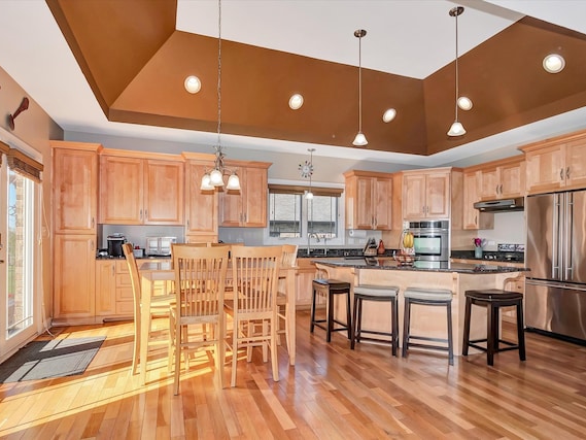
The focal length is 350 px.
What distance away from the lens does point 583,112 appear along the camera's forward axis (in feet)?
13.6

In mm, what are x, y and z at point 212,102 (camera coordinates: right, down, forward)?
(-1087, -1586, 4696)

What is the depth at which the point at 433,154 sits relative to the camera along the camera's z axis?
6.21 m

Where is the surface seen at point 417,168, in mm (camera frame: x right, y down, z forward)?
(2555, -1057, 7196)

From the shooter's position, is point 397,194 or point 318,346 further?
point 397,194

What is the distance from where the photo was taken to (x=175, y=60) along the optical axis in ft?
13.6

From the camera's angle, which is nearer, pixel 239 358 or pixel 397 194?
pixel 239 358

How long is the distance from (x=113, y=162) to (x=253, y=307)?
328 cm

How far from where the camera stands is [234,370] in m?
2.83

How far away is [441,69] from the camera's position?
4802mm

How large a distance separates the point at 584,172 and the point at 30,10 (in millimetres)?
5536

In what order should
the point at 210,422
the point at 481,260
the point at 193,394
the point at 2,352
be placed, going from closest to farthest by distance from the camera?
the point at 210,422
the point at 193,394
the point at 2,352
the point at 481,260

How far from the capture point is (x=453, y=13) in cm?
355

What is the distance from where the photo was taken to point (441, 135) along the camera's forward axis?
19.2ft

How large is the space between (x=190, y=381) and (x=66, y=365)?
4.20 ft

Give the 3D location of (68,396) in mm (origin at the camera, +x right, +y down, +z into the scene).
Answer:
(-1710, 1340, 2631)

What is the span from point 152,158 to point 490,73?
4671mm

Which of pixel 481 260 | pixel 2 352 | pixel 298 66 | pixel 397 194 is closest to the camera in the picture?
pixel 2 352

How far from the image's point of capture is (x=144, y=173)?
5.03 m

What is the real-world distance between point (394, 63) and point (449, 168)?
228 centimetres

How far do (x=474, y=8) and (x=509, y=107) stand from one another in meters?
1.74

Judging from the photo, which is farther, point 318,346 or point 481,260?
point 481,260

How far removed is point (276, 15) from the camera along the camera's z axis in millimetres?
3582
